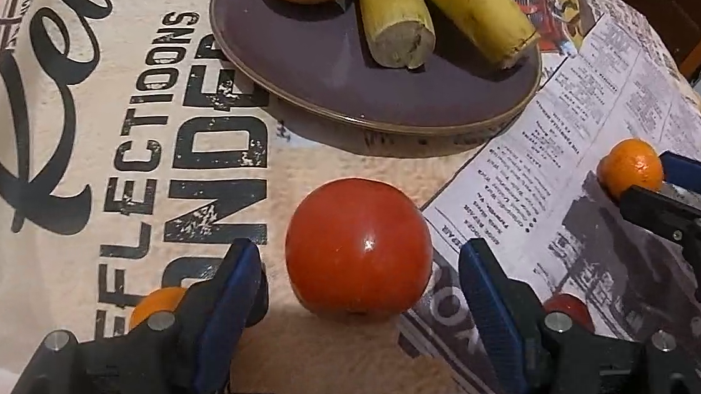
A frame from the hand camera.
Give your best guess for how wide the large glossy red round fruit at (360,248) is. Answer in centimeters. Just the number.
4.5
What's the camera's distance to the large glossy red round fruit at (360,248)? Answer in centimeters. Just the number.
10.3
